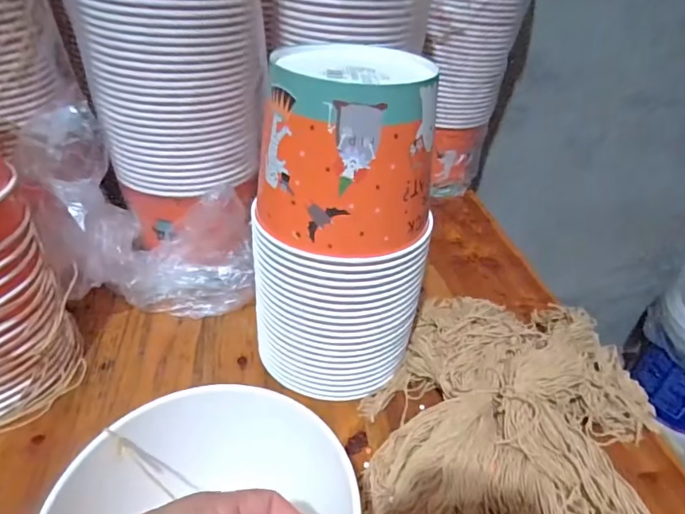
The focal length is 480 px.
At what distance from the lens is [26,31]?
49.4 cm

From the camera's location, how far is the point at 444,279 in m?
0.66

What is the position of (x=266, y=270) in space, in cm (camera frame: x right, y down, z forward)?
(-7.4, 1.3, 46.0)

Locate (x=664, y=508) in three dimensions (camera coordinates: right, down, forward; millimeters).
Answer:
(277, 215, 409)

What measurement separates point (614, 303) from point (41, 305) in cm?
138.7

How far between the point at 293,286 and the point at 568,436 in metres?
0.27

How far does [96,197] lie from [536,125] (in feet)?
2.95

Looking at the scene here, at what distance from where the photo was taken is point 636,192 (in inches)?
46.81

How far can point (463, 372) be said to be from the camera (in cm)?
45.6

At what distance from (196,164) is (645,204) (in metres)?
1.15

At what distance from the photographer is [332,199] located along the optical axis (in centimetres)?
36.2

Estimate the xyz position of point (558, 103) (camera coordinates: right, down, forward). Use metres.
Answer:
(0.454, -0.321, 1.001)

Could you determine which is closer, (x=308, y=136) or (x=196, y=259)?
(x=308, y=136)

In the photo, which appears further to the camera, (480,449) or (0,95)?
(0,95)

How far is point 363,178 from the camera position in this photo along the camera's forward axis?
354mm

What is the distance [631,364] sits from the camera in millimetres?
1424

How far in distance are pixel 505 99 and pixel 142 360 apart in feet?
2.54

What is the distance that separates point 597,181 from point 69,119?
3.604 ft

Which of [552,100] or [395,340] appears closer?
[395,340]

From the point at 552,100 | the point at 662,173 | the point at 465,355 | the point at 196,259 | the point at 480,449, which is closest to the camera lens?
the point at 480,449

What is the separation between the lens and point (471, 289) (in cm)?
64.6

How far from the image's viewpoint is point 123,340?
1.725ft

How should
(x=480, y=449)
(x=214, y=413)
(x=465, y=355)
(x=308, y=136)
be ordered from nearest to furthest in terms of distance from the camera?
(x=214, y=413) → (x=308, y=136) → (x=480, y=449) → (x=465, y=355)
